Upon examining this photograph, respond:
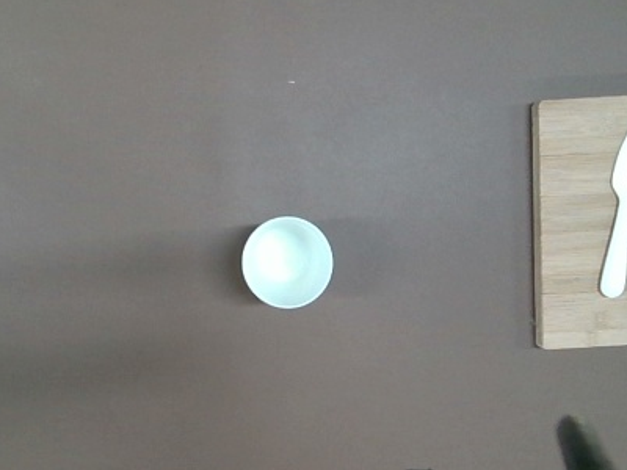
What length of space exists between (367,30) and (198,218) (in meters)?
0.24

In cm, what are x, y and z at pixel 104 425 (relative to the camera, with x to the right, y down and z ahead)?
(-20.8, 18.9, 58.1)

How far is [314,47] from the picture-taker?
58.0 centimetres

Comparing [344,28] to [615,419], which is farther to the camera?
[615,419]

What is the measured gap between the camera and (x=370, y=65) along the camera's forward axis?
1.921ft

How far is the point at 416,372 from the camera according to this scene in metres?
0.61

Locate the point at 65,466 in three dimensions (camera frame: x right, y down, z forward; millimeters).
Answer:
(-249, 232, 579)

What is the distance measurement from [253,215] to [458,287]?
213mm

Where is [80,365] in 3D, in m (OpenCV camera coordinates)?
(-0.229, 0.129, 0.576)

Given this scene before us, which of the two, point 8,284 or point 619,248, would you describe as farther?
point 619,248

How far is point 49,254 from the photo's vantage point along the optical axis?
22.34 inches

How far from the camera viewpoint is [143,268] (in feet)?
1.89

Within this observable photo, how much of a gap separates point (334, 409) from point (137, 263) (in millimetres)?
242

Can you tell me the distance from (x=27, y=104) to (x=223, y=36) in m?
0.20

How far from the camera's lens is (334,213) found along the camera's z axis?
1.938 feet

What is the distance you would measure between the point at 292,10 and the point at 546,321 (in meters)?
0.39

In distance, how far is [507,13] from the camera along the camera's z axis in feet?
1.95

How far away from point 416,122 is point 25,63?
1.226 feet

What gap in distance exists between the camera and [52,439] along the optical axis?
0.58m

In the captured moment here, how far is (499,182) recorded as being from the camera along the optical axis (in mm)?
602
